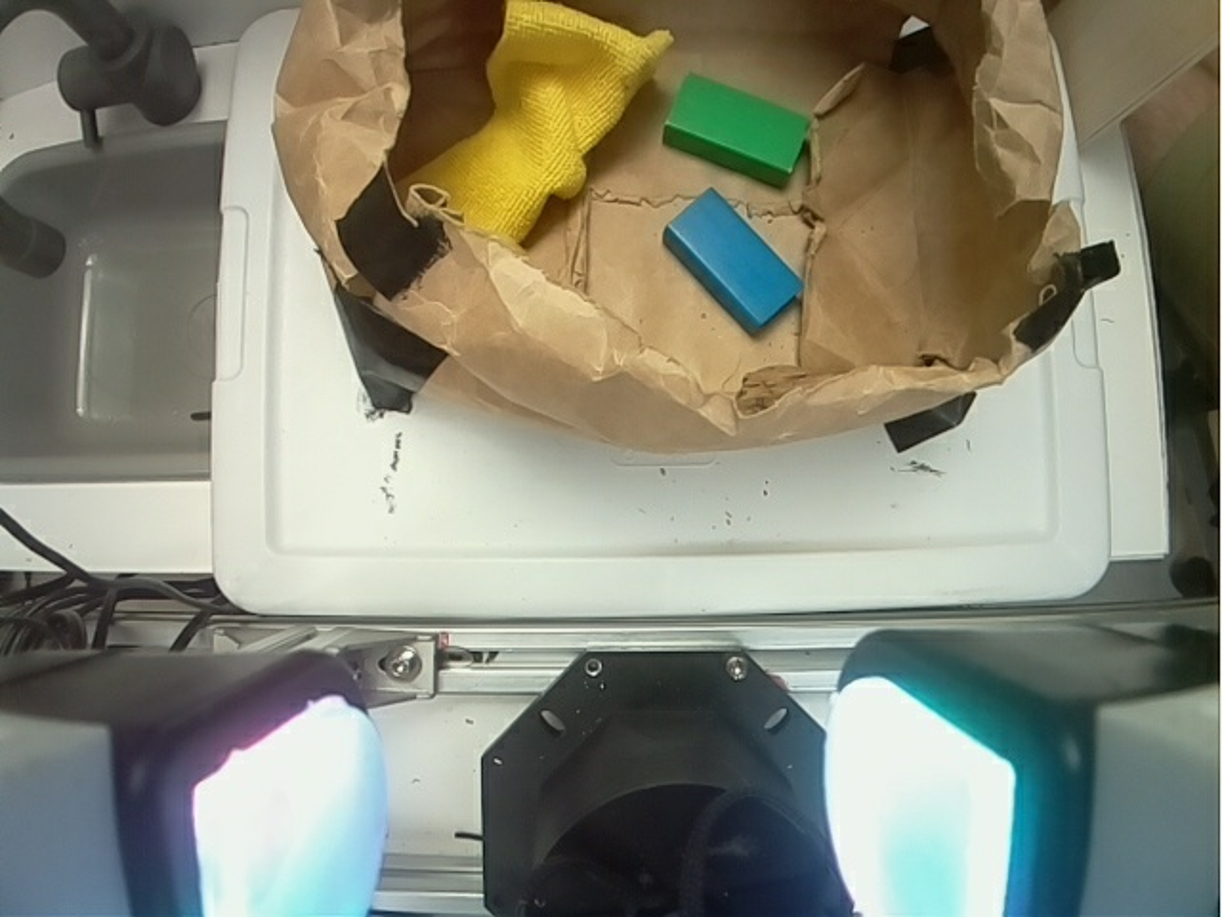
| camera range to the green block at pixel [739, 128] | 27.3 cm |
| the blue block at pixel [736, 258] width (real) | 3.2 cm |
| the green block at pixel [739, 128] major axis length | 6.2 cm |
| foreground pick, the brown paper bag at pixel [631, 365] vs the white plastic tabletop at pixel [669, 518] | the brown paper bag |
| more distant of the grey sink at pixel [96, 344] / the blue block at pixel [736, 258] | the grey sink |
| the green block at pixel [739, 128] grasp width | 3.3 cm |
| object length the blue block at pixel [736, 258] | 6.2 cm |
